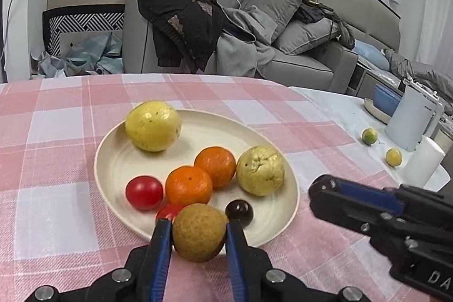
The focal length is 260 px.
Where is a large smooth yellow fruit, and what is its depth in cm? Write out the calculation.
Pixel: (154, 126)
Edges: (131, 141), (176, 110)
Size in the image = sqrt((176 - 131)^2 + (141 - 110)^2) = 55 px
True size ≈ 5.3 cm
Depth = focal length * true size / size in the image = 260 * 5.3 / 55 = 25.1 cm
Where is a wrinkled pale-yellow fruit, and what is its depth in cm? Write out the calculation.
Pixel: (260, 171)
Edges: (260, 145), (260, 197)
Size in the image = 197 - 145 = 52 px
True size ≈ 4.7 cm
Depth = focal length * true size / size in the image = 260 * 4.7 / 52 = 23.5 cm
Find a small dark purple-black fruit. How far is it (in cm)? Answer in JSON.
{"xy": [239, 212], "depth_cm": 20.5}
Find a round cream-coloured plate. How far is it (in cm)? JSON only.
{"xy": [282, 210], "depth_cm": 22.6}
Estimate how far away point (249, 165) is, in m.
0.23
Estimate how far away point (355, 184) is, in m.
0.15
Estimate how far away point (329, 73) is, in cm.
131.8
